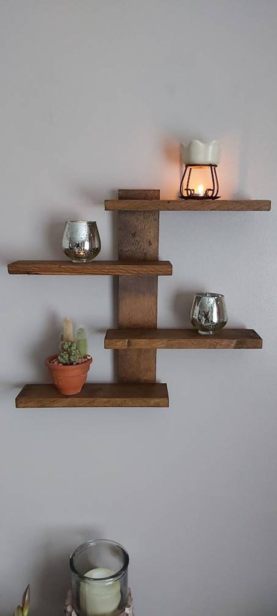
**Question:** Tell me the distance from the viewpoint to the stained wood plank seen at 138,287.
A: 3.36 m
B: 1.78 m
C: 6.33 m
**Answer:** B

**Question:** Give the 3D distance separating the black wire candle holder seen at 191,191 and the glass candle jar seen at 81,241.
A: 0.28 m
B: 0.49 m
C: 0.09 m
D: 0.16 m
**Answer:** A

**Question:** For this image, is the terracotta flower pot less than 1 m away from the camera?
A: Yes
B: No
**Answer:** B

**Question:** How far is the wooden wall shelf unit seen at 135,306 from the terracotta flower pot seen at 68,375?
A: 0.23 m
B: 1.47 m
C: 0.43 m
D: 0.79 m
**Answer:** A

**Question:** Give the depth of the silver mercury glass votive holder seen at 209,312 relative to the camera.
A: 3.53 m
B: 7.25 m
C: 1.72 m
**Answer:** C

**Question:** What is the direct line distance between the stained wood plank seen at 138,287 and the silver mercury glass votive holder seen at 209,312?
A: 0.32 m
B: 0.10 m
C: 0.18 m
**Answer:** C

